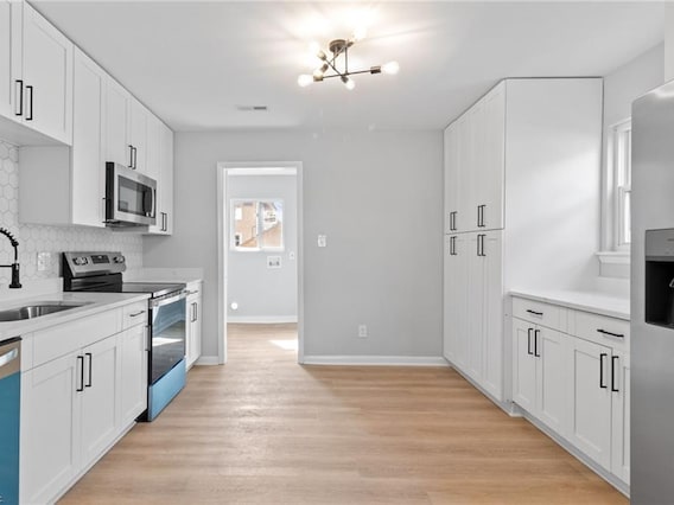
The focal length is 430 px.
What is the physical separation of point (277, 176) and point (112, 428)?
503 centimetres

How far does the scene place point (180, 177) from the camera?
4452 mm

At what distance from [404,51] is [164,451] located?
280 centimetres

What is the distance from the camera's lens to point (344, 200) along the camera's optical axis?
4445 mm

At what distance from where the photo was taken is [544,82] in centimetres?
305

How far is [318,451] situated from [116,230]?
2.61 metres

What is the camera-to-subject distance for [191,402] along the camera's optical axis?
333 centimetres

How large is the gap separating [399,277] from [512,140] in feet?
6.04

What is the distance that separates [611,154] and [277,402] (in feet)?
9.98

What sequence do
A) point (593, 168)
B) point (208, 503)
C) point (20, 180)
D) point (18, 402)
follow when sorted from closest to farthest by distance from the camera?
point (18, 402)
point (208, 503)
point (20, 180)
point (593, 168)

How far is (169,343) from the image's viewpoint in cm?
331

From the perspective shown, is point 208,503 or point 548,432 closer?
point 208,503

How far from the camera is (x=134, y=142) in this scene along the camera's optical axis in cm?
346

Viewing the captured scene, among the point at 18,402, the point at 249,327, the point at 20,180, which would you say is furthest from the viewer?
the point at 249,327

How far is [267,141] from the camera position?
4.44 meters

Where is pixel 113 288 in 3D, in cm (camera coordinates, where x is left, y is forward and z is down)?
(174, 337, 28)

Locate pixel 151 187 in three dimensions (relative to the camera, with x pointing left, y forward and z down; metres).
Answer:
(1.56, 3.64, -0.54)

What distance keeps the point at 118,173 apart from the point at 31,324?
156 cm

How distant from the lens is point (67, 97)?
249 centimetres

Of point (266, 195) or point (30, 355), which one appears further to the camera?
point (266, 195)

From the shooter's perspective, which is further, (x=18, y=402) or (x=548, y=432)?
(x=548, y=432)

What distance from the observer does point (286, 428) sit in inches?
112

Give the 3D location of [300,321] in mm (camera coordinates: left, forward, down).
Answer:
(371, 4422, 714)
